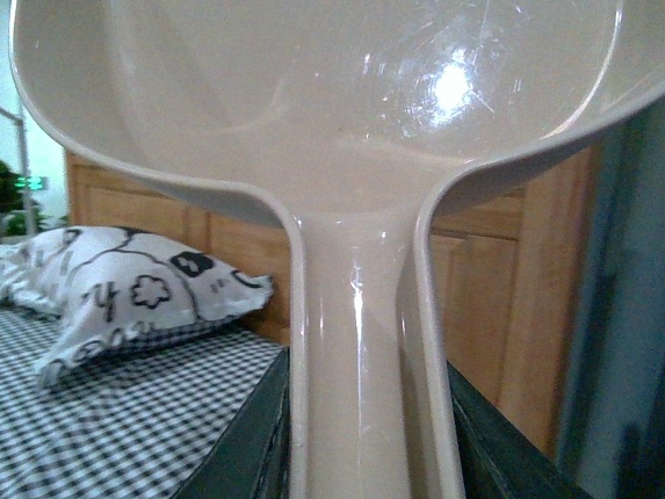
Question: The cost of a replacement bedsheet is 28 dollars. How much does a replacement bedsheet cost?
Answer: A replacement bedsheet costs 28 dollars.

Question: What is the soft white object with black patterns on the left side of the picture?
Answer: A pillow

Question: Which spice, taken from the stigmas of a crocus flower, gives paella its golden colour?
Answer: Saffron

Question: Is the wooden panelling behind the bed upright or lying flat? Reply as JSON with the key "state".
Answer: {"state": "upright"}

Question: How far is the spot at pixel column 195, row 36 from where the picture was taken? Answer in centimetres. Digits only.
Answer: 19.2

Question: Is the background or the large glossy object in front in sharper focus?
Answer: The large glossy object in front is sharper, while the background is blurry.

Question: how far past the point @ column 331, row 98 is the spot at pixel column 163, row 339, depth-wise
Answer in centimetres. Digits only.
Answer: 58.6

